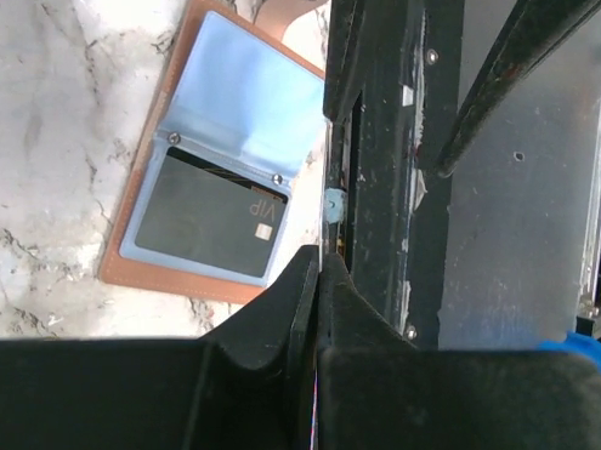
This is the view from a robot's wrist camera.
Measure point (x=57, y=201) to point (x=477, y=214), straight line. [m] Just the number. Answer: 0.380
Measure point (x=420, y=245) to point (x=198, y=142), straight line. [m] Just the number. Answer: 0.230
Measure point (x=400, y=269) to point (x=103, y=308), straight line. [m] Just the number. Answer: 0.240
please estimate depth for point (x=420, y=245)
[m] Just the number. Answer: 0.416
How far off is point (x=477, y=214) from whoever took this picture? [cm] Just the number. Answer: 47.1
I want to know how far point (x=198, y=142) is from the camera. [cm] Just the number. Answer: 26.5
